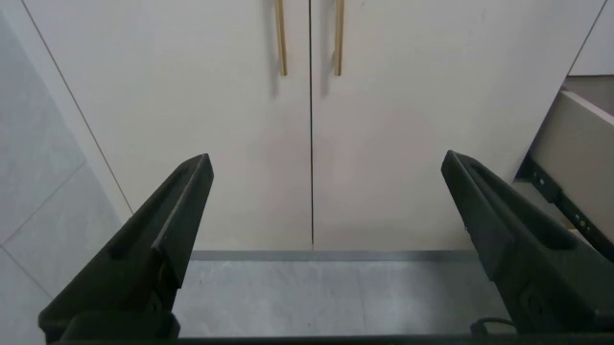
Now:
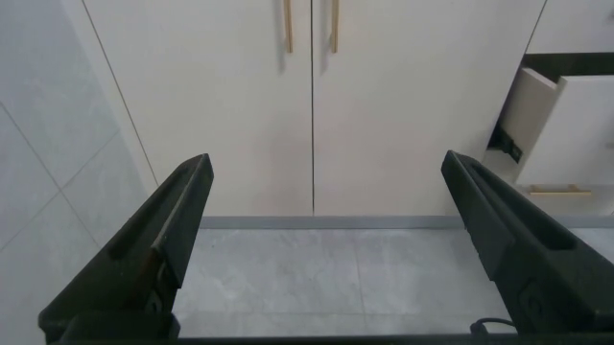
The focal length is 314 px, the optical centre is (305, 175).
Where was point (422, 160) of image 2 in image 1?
[438, 193]
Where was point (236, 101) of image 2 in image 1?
[221, 129]
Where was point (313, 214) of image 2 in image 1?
[312, 247]
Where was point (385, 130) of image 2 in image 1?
[396, 162]
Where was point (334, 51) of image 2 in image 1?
[337, 73]
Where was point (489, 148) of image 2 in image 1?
[517, 179]
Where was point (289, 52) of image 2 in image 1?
[283, 74]
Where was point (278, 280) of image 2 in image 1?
[273, 324]
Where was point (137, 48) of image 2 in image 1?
[100, 69]
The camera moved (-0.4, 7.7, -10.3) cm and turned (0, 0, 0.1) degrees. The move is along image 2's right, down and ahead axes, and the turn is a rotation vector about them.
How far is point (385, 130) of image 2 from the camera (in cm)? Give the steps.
Same point in image 1: (396, 162)
Lens distortion: small
Corrected for the turn = (396, 162) rotated by (0, 0, -0.1) degrees = (396, 162)
Parallax in y = 162 - 130 = 32 px
Pixels from centre = 162 - 175 = -13 px
Depth = (focal length * move down - pixels from centre * move ahead) / parallax = (314 * 7.7 - (-13) * (-10.3)) / 32 = (2417.8 - 133.9) / 32 = 2283.9 / 32 = 71.4 cm
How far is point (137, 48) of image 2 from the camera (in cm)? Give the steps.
Same point in image 1: (100, 69)
Lens distortion: small
Corrected for the turn = (100, 69) rotated by (0, 0, -0.1) degrees = (100, 69)
Parallax in x = 100 - 137 = -37 px
Pixels from centre = 100 - 305 = -205 px
Depth = (focal length * move right - pixels from centre * move ahead) / parallax = (314 * (-0.4) - (-205) * (-10.3)) / (-37) = (-125.6 - 2111.5) / (-37) = -2237.1 / (-37) = 60.5 cm
